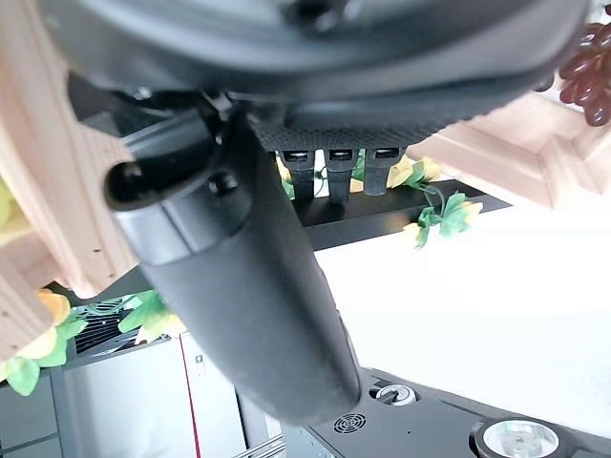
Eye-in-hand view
**Question:** Give me the range from the camera to the surface at (562, 82).
**Answer:** Looks like 26.8 cm.

**Question:** checking depth order, the surface at (201, 301) or the surface at (573, 122) nearer the camera?
**Answer:** Closer: the surface at (201, 301)

**Question:** How far does the surface at (267, 322) lie from the point of view of this shot?
**Answer:** Around 6.9 cm.

**Question:** I'd like the distance from the camera to the surface at (134, 23).
**Answer:** The surface at (134, 23) sits about 4.0 cm away.

